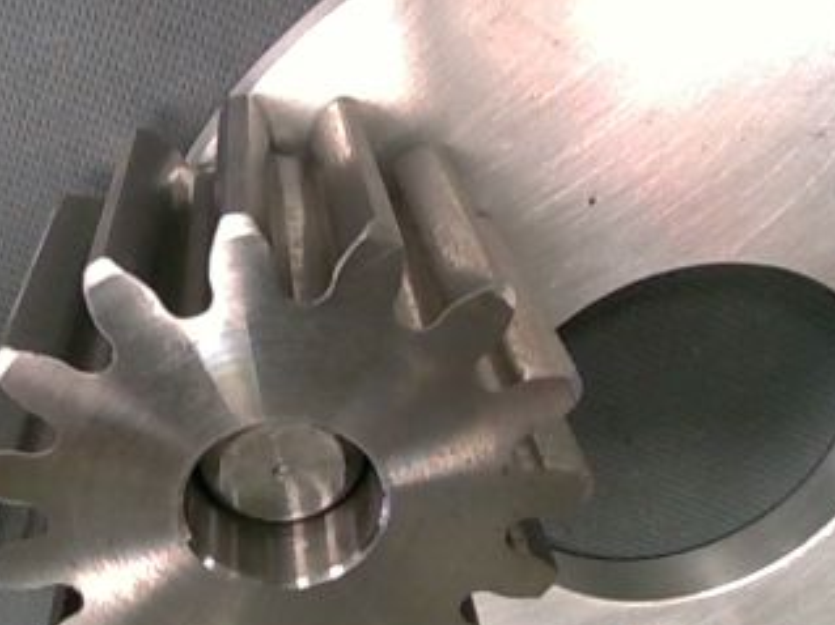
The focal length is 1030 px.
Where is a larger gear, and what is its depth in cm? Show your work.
Position in the image: (299, 461)
Edge pixels: (9, 584), (503, 274)
Apparent size = √((503 - 9)² + (584 - 274)²) = 583 px
Real size ≈ 4.6 cm
Distance from the camera = focal length × real size / apparent size = 1030 × 4.6 / 583 = 8.1 cm
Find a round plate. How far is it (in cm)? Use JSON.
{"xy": [718, 50], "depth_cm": 10.0}
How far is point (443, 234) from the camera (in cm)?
8.4
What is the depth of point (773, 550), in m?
0.14
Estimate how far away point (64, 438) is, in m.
0.08
